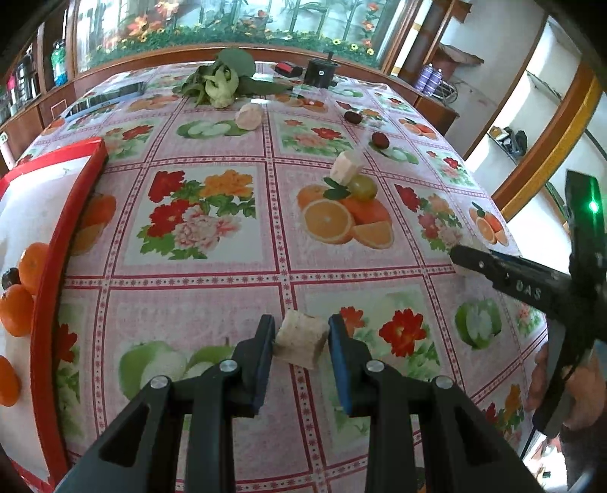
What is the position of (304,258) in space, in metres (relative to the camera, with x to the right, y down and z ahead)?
(0.003, -0.002, 0.160)

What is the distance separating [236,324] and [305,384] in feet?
0.170

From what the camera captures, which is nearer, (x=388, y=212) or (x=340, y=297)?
(x=340, y=297)

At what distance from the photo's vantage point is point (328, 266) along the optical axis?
6.37 inches

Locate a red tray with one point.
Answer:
(57,212)

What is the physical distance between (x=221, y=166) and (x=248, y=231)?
0.258 ft

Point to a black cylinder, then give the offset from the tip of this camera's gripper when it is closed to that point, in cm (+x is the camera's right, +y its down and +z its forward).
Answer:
(321, 72), offset (4.3, -42.0, 23.0)

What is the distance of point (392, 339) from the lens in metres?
0.143

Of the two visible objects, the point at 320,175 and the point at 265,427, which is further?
the point at 320,175

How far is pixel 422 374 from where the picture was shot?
0.133m

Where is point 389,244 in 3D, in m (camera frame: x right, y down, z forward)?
(0.076, -0.014, 0.188)

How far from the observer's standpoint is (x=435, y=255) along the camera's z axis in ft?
0.648

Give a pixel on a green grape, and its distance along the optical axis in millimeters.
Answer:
[362, 186], 197 millimeters

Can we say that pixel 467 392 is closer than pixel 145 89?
Yes

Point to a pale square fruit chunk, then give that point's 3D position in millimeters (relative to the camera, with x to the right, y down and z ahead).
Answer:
(302, 345), at (1, 40, 105)

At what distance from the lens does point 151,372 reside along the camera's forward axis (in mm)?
98

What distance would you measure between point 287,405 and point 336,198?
0.551 ft

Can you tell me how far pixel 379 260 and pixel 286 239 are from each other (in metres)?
0.074

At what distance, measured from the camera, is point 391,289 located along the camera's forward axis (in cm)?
16.4

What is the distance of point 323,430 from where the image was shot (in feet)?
0.339

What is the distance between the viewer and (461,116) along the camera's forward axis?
1081mm
